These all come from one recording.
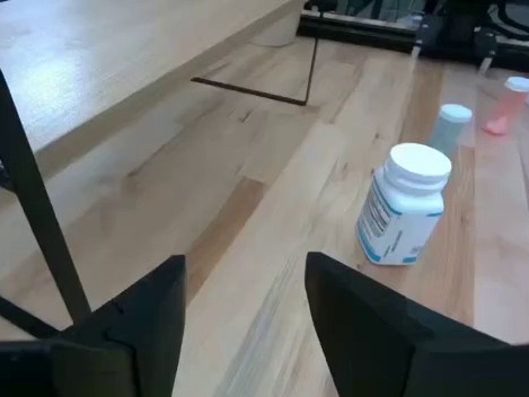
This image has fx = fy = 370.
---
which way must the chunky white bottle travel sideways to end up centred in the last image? Left
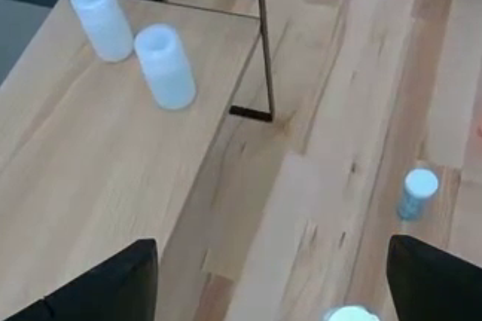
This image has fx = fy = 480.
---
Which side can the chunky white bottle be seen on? Left
